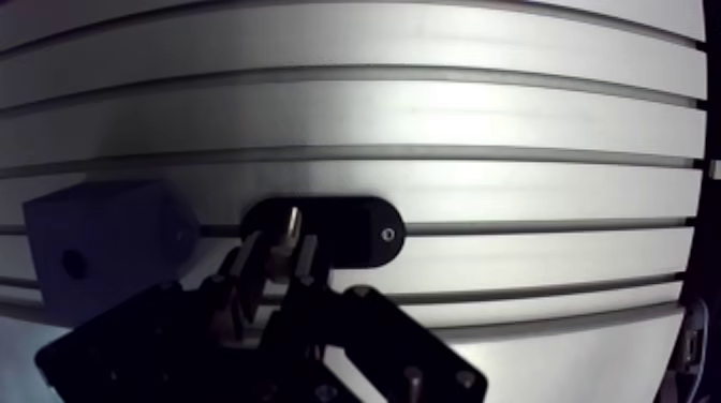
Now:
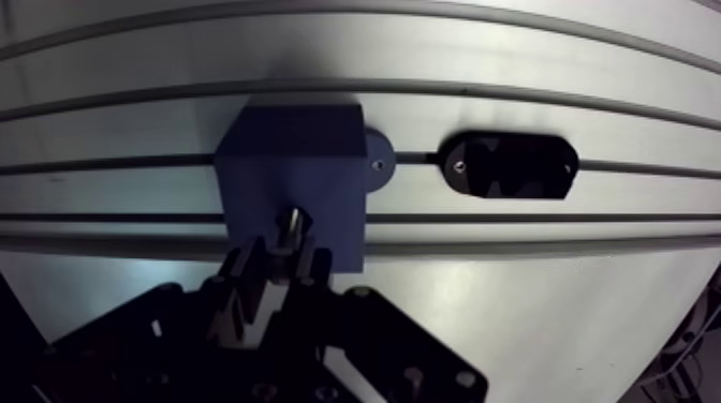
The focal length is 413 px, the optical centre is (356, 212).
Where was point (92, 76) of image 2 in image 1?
out of view
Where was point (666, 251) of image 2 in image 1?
[582, 329]
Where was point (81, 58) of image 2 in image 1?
out of view
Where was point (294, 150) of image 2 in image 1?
[74, 199]
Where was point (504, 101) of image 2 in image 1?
[299, 163]
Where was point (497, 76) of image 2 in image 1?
[285, 137]
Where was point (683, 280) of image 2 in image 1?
[625, 365]
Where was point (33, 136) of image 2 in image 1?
out of view
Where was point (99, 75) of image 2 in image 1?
out of view
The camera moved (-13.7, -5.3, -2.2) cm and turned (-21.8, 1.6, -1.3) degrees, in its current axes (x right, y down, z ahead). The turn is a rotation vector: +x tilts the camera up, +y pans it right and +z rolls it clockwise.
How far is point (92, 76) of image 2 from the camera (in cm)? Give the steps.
In image 1: out of view, so can't triangulate
Depth ~ 22.4 cm
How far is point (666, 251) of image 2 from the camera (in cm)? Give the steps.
In image 1: (582, 329)
Lens distortion: too large to triangulate
Depth ~ 31.7 cm
